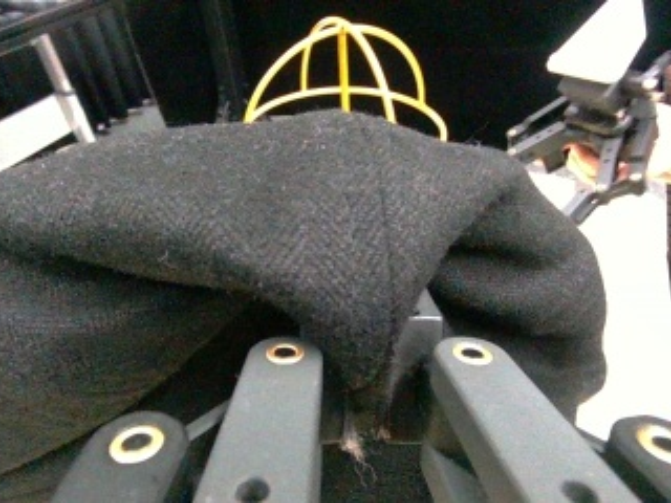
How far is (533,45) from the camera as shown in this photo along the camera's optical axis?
4.222ft

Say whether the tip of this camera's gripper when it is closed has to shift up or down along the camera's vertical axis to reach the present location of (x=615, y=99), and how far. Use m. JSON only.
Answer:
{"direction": "up", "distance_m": 0.122}

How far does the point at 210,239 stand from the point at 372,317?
30 millimetres

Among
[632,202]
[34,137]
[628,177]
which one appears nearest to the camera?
[628,177]

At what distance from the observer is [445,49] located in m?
1.387

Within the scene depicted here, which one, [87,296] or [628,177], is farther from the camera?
[628,177]

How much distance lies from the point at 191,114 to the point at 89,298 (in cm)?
181.3

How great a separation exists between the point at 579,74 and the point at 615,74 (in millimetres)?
25

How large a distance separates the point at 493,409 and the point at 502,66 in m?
1.482

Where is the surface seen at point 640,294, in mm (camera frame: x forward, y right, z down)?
(460, 298, 42)

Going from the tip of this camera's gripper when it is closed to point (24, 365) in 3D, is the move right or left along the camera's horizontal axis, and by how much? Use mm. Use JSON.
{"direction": "left", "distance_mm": 61}

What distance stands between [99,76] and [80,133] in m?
0.679

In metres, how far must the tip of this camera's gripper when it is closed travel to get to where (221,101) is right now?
1.791

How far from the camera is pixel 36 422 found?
0.087 meters

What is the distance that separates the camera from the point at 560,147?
40.0cm

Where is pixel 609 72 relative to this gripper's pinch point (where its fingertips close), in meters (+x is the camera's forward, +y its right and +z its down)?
(0.225, 0.194, -0.137)

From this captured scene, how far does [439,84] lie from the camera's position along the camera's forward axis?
1463 millimetres

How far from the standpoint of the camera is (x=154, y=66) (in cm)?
157.1

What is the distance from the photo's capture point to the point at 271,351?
7.6 cm

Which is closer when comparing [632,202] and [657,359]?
[657,359]

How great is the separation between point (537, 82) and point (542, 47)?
0.326 feet

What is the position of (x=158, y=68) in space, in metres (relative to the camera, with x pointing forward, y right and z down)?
(1.585, -0.633, -0.654)

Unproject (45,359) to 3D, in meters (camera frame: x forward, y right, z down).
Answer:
(0.082, -0.054, 0.020)

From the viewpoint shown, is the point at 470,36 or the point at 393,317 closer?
the point at 393,317

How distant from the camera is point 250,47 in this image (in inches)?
64.00

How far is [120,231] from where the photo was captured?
3.03 inches

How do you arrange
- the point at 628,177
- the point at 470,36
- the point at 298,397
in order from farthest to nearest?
the point at 470,36, the point at 628,177, the point at 298,397
